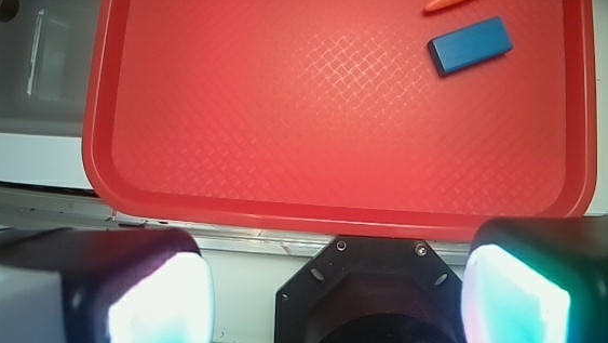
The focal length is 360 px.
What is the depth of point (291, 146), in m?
0.29
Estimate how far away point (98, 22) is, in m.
0.29
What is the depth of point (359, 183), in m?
0.29
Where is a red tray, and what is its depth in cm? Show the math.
Location: (269, 94)
Endpoints: (98, 39), (593, 66)
Apparent span = √((593 − 98)² + (66 − 39)²) = 496 px
True span ≈ 41.2 cm
Depth = focal length × true span / apparent span = 360 × 41.2 / 496 = 29.9 cm
